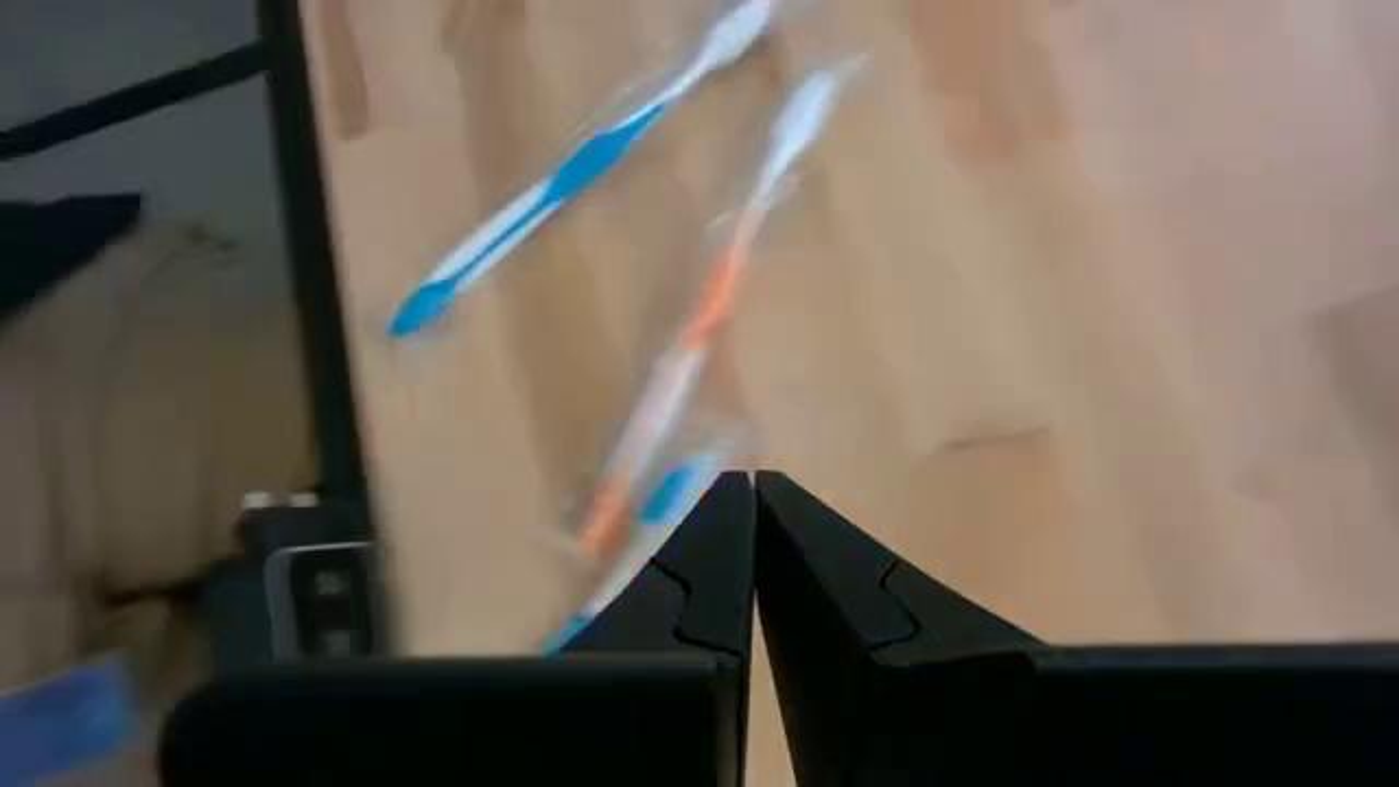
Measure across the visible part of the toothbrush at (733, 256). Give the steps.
Real size ≈ 18.9 cm
Opposite edges: (588, 551), (826, 69)
Size in pixels = √((826 - 588)² + (551 - 69)²) = 538 px
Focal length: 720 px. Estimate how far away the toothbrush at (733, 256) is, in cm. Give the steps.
Depth = focal length · real size / size in pixels = 720 · 18.9 / 538 = 25.3 cm
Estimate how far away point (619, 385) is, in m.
0.246
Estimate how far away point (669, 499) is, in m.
0.237
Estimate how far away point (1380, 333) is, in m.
0.215
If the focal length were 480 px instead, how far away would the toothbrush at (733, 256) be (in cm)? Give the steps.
Depth = focal length · real size / size in pixels = 480 · 18.9 / 538 = 16.9 cm
